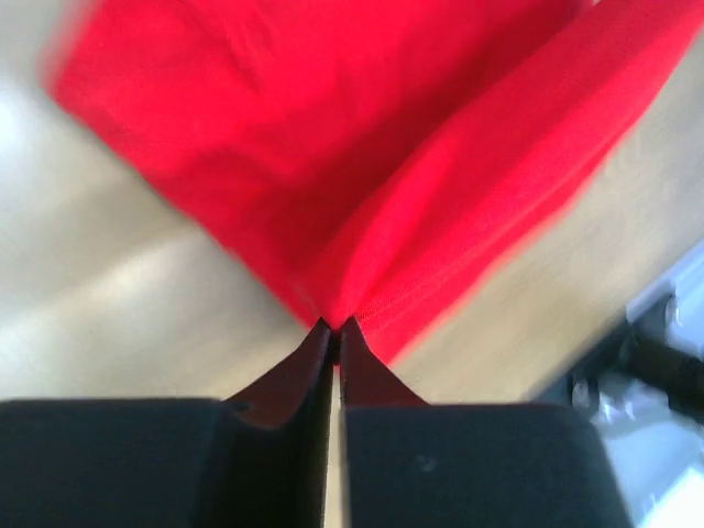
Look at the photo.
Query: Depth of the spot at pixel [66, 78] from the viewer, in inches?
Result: Roughly 6.3 in.
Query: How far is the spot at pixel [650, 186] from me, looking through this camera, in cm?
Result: About 41.9 cm from the camera.
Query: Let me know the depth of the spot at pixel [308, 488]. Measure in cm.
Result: Maybe 6.4 cm.
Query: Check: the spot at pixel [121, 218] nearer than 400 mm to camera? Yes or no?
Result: yes
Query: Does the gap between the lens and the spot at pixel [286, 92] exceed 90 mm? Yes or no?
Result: yes
